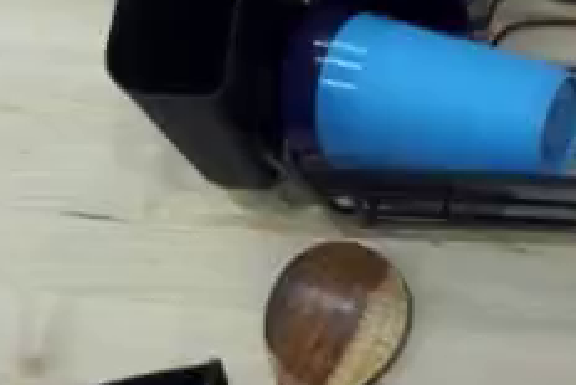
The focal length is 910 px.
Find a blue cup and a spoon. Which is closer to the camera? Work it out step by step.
Blue cup: at (410, 100), depth ≈ 38.7 cm
Spoon: at (338, 311), depth ≈ 44.7 cm
Depths: 38.7 < 44.7
Closer: blue cup
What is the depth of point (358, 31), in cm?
40.2
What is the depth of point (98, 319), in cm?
47.2
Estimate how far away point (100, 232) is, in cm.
48.6
